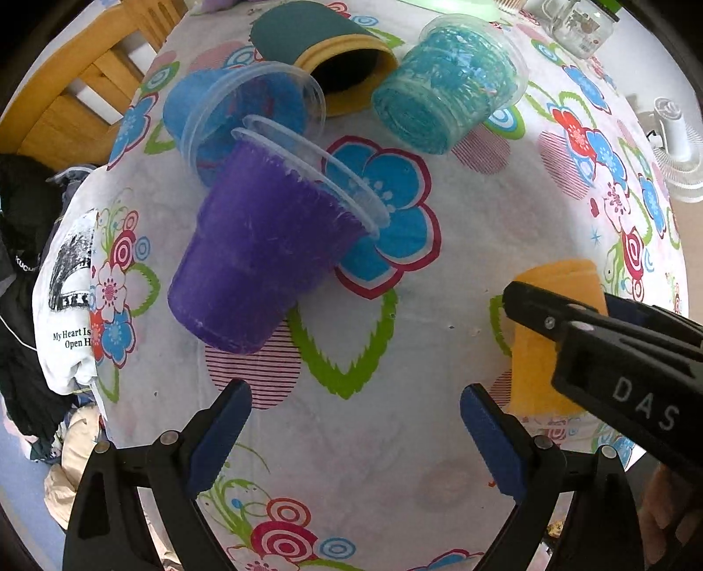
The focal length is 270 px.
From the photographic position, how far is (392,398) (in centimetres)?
14.2

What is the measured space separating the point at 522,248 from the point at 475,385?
9.8 centimetres

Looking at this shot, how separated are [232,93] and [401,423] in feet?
0.591

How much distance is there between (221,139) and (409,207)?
0.343 ft

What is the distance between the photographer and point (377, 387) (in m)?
0.142

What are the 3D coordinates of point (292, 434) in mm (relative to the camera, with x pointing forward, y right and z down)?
(140, -35, 73)

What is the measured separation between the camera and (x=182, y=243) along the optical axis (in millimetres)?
140

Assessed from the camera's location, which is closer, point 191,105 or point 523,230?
point 191,105

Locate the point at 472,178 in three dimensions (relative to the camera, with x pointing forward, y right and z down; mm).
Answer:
(145, 75, -81)

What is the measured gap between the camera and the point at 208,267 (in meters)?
0.085

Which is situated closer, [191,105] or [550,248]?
[191,105]

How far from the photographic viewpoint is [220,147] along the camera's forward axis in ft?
0.283

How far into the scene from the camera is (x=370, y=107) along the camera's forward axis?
14.4 centimetres

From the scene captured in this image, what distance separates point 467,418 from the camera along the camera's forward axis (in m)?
0.104

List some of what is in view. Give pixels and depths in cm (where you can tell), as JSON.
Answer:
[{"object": "dark green cup", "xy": [317, 34]}, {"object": "purple cup", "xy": [263, 259], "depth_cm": 8.5}, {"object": "teal cup", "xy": [447, 83], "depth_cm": 9.2}, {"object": "blue cup", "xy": [245, 110], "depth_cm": 8.9}, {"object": "glass jar", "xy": [579, 22]}]

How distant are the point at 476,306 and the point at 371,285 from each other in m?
0.061

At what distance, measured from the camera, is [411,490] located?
14.0 centimetres
